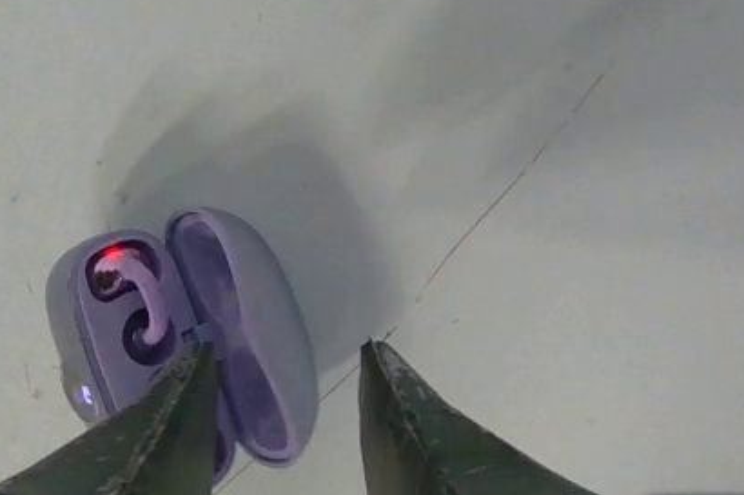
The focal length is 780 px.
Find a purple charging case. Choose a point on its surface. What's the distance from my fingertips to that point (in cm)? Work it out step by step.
Where the fingertips would meet: at (288, 356), depth ≈ 14.9 cm
Purple charging case: at (224, 285), depth ≈ 17.3 cm
Forward = object depth − fingertip depth = 17.3 − 14.9 = 2.4 cm
Right of the fingertips ≈ -1.4 cm
Down from the fingertips ≈ -1.3 cm
Distance = √(forward² + right² + down²) = √(2.4² + (-1.4)² + (-1.3)²) = 3.1 cm
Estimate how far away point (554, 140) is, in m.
0.17
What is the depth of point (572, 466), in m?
0.19
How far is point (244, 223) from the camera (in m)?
0.18
